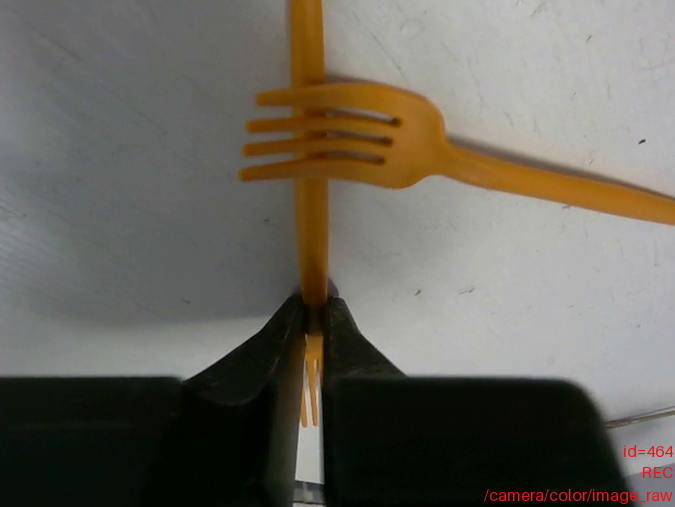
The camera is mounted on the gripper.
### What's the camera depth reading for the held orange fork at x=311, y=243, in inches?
4.9 inches

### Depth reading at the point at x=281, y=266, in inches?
5.2 inches

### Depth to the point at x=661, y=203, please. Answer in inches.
5.4 inches

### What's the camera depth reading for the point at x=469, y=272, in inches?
6.0 inches

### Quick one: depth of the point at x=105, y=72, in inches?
3.2 inches

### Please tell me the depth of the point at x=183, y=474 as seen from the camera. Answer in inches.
1.3 inches

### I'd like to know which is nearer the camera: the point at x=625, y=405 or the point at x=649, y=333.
The point at x=649, y=333

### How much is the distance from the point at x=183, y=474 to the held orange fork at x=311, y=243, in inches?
3.6 inches

